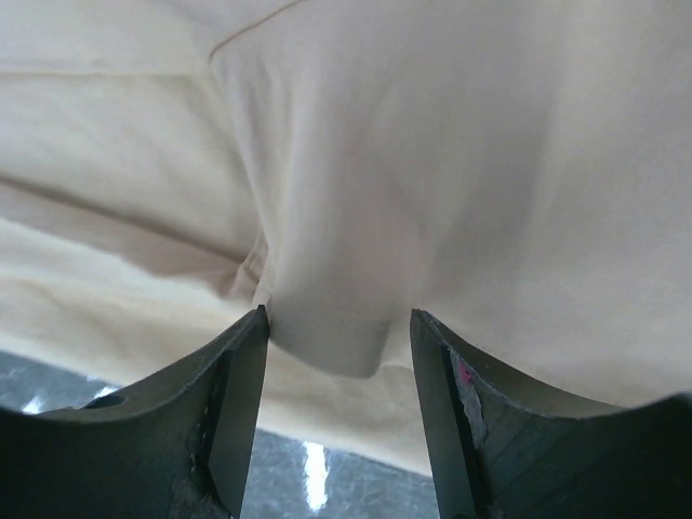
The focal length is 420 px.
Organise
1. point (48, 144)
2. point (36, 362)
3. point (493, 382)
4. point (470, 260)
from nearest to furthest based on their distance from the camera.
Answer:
1. point (493, 382)
2. point (470, 260)
3. point (48, 144)
4. point (36, 362)

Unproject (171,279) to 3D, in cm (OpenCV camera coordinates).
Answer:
(-6.8, 0.8, 16.7)

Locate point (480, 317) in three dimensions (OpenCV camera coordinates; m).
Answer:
(0.053, 0.022, 0.163)

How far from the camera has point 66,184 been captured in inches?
7.28

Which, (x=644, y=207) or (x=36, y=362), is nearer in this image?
(x=644, y=207)

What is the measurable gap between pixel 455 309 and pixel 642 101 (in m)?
0.090

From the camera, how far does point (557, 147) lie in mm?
136

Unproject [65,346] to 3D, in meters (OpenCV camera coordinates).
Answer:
(-0.147, 0.046, 0.221)

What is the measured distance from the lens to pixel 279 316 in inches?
6.37

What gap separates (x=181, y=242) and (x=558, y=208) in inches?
5.77

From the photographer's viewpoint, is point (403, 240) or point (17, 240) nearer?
point (403, 240)

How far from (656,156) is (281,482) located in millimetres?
225

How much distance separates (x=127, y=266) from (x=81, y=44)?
0.085 meters

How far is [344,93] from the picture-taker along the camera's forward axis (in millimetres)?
139

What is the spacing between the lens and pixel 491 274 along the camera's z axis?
15.6cm

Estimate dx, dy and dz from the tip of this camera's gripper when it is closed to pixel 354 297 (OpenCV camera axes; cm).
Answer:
(0.6, -0.7, 0.9)

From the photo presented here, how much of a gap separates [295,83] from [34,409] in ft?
0.857

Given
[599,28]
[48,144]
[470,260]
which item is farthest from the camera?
[48,144]

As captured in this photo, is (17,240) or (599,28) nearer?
(599,28)

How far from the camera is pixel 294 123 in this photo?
0.484 ft

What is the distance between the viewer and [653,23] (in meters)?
0.119

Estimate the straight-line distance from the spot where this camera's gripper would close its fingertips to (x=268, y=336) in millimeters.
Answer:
25

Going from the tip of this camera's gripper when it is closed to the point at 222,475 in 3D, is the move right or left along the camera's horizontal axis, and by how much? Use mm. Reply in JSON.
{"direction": "left", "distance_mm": 25}

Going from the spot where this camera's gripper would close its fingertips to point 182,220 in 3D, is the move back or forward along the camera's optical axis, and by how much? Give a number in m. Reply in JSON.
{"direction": "forward", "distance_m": 0.029}

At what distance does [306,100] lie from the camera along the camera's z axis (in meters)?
0.143

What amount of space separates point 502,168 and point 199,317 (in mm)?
142

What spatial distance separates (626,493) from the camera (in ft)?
0.139
